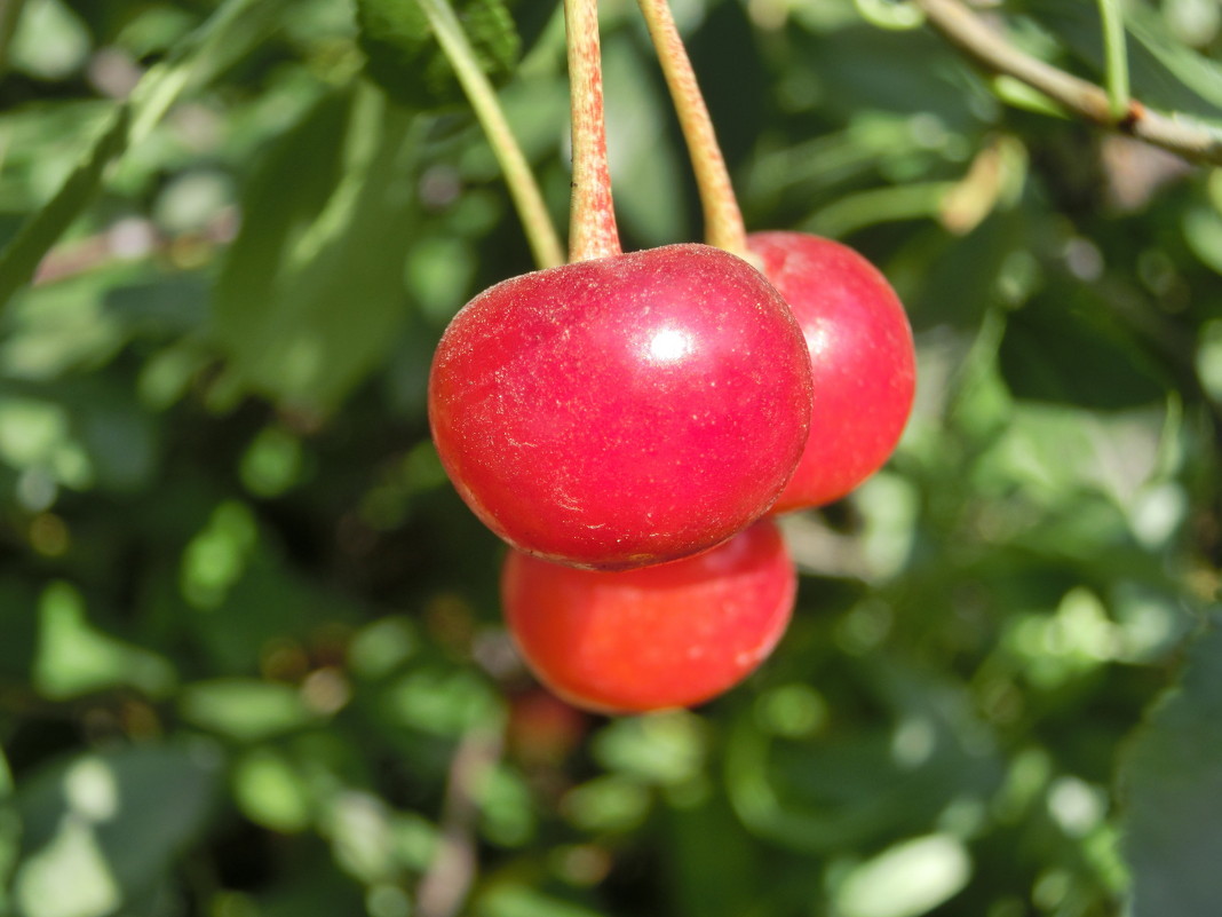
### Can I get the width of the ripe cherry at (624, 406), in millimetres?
17 mm

